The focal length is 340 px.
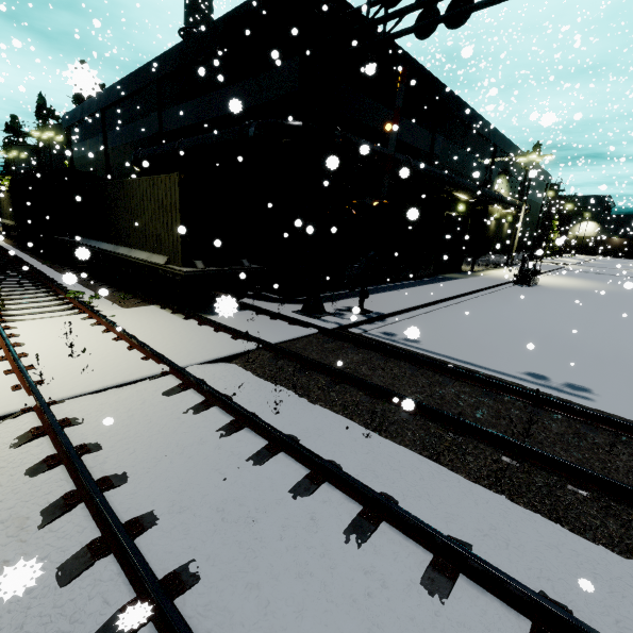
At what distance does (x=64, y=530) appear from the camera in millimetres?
3206

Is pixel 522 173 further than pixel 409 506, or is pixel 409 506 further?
pixel 522 173

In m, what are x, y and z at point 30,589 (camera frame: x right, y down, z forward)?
(-2.36, 2.26, 2.72)

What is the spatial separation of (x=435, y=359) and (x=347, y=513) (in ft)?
19.6

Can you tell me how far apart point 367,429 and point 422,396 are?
6.44ft

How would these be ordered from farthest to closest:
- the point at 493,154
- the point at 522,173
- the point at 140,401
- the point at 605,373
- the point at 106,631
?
the point at 522,173 → the point at 493,154 → the point at 605,373 → the point at 140,401 → the point at 106,631

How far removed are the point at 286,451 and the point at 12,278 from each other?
1646cm

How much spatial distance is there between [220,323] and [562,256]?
3554 inches

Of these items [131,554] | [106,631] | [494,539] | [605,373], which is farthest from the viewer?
[605,373]

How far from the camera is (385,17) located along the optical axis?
26.9 feet

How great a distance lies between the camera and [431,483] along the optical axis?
13.9ft

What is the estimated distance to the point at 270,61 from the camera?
1302 cm

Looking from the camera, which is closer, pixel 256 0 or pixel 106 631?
pixel 106 631

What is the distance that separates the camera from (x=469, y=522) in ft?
11.9

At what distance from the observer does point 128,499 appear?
357cm

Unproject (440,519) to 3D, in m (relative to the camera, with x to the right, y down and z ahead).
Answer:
(1.34, 2.20, 3.65)

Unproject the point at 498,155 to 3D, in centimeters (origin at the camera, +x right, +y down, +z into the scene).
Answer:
(1473, -1298, 2814)

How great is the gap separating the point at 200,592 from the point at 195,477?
4.59 ft

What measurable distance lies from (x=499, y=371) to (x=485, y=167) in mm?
24939

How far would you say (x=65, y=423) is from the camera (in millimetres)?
4704

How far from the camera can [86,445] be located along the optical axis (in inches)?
170

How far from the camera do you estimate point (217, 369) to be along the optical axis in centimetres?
703
